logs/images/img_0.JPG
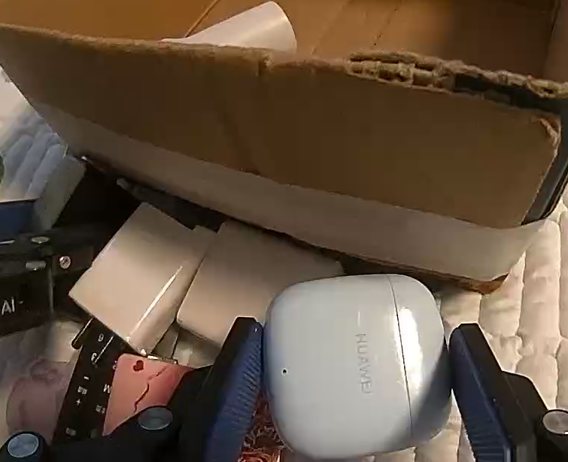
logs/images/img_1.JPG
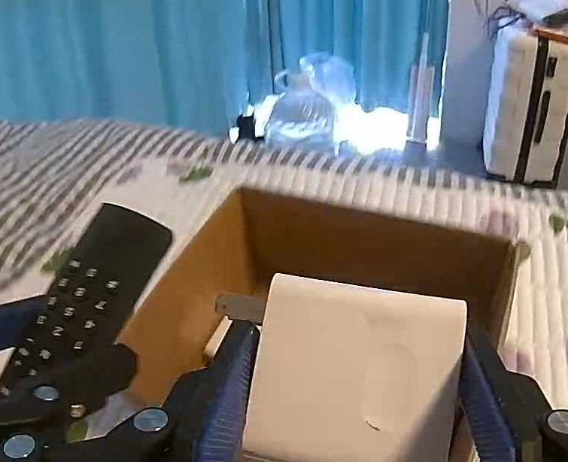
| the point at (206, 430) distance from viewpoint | 8.0 centimetres |
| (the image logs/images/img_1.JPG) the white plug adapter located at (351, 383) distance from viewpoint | 10.0 centimetres |
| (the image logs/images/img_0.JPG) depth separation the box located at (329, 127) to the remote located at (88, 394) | 7.3 centimetres |
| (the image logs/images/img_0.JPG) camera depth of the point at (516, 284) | 15.6 centimetres |
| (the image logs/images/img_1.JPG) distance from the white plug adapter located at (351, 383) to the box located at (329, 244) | 26.8 centimetres |
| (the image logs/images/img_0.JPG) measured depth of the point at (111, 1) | 20.6 centimetres |
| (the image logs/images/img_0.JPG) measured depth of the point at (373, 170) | 10.9 centimetres |
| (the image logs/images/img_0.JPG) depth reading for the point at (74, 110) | 15.8 centimetres |
